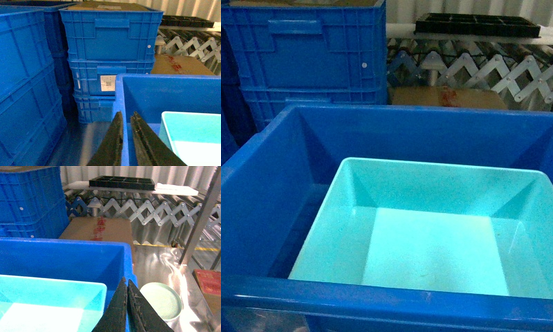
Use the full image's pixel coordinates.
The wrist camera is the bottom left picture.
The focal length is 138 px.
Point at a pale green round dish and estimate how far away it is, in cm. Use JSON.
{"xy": [161, 301], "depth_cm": 67.1}
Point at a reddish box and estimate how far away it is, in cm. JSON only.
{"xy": [208, 283], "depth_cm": 84.2}
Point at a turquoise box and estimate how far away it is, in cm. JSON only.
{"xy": [52, 304], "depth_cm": 39.0}
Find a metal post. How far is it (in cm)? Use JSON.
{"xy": [201, 217], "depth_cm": 67.5}
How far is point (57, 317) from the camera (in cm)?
37.0
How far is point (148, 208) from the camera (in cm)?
93.4
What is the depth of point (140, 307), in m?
0.072
